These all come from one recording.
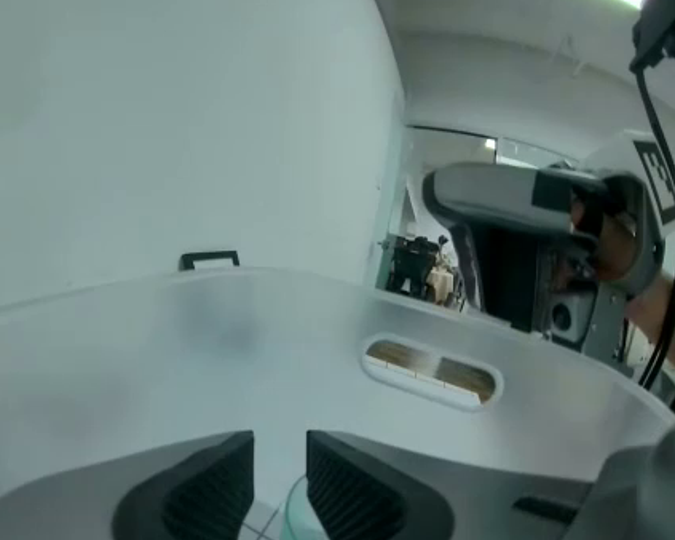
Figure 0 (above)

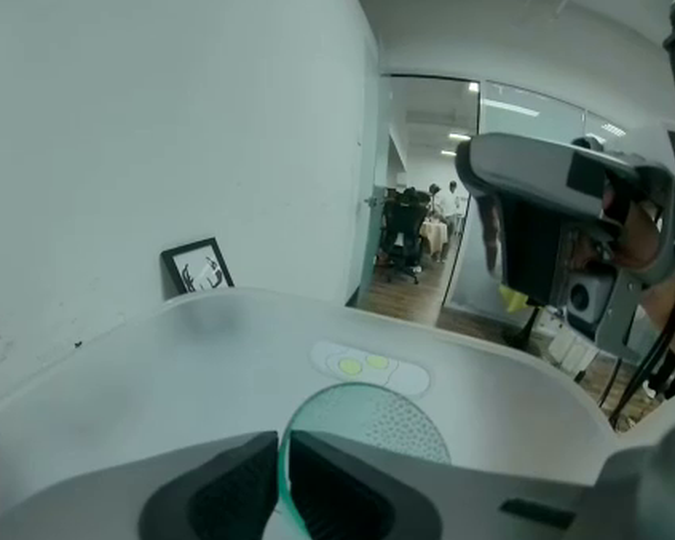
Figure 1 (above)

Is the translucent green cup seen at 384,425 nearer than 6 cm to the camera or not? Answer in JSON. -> {"answer": false}
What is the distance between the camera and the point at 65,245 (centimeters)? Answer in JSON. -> {"answer_cm": 21.3}
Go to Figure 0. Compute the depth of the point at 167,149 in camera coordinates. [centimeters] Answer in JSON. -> {"answer_cm": 32.9}
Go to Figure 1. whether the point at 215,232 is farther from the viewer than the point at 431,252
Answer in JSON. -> {"answer": false}
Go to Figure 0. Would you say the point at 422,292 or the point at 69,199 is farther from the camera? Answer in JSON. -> {"answer": "point at 422,292"}
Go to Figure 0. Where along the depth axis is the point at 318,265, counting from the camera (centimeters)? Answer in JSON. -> {"answer_cm": 97.1}
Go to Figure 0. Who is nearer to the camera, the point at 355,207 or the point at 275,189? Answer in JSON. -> {"answer": "point at 275,189"}
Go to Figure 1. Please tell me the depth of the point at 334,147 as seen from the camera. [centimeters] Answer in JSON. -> {"answer_cm": 114.1}
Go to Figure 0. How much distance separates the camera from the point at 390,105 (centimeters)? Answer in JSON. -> {"answer_cm": 155.0}
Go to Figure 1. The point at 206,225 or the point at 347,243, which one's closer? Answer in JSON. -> {"answer": "point at 206,225"}
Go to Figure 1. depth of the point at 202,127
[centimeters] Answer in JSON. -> {"answer_cm": 43.2}
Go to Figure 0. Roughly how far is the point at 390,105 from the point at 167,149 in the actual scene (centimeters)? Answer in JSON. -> {"answer_cm": 164.0}
